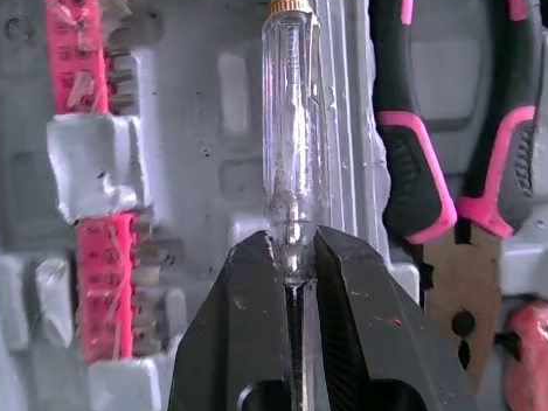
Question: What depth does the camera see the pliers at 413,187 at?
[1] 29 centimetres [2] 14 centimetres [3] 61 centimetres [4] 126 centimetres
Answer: 2

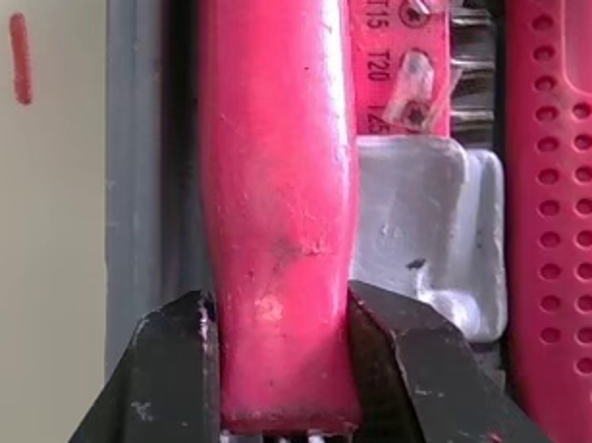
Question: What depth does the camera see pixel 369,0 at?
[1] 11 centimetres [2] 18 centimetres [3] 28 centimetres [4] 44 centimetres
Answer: 1

